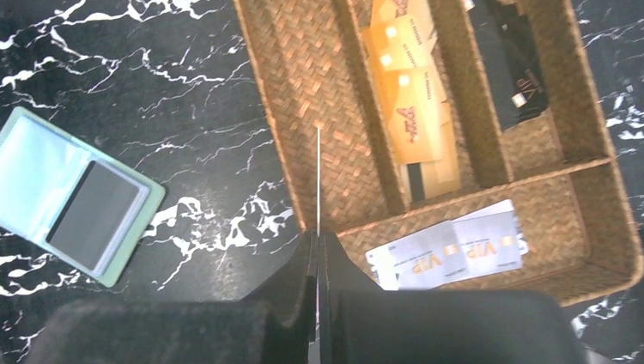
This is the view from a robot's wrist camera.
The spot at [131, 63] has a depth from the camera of 0.347 metres.
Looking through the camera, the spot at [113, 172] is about 0.333 metres away.
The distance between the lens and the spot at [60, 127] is 0.345 metres.
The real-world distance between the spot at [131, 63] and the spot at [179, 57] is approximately 0.045 metres.
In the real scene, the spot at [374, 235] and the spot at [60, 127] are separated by 0.309 metres, point to point.
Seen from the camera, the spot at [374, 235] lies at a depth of 0.345 metres.
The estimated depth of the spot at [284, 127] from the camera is 0.345 metres.
